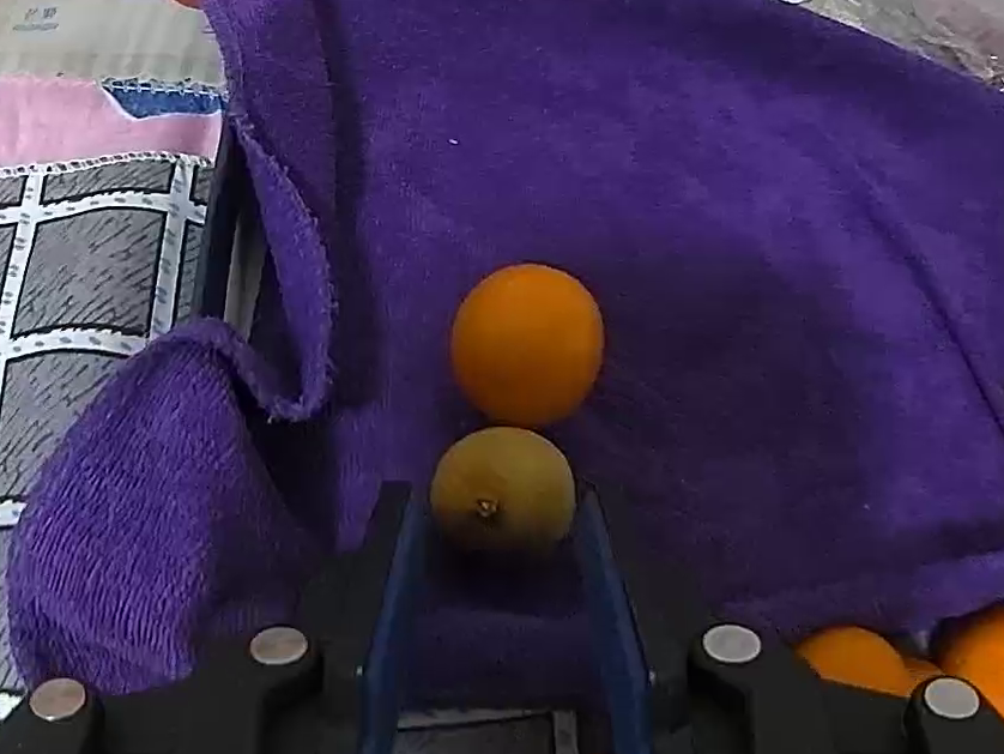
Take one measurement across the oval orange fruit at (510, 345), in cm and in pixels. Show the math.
Physical size ≈ 3.2 cm
Edges: (449, 345), (603, 345)
Apparent size = 603 - 449 = 154 px
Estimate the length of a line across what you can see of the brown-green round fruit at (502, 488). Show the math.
Physical size ≈ 2.3 cm
Edges: (502, 427), (502, 549)
Apparent size = 549 - 427 = 122 px
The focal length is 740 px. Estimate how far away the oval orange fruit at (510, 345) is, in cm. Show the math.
Depth = focal length * physical size / apparent size = 740 * 3.2 / 154 = 15.4 cm
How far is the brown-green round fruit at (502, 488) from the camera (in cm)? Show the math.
Depth = focal length * physical size / apparent size = 740 * 2.3 / 122 = 14.0 cm
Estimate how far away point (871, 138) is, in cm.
26.7
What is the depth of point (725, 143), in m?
0.237
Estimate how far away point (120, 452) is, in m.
0.107
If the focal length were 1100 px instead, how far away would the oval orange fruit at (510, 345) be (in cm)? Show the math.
Depth = focal length * physical size / apparent size = 1100 * 3.2 / 154 = 22.9 cm
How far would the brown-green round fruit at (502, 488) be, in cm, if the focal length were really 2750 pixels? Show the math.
Depth = focal length * physical size / apparent size = 2750 * 2.3 / 122 = 51.8 cm
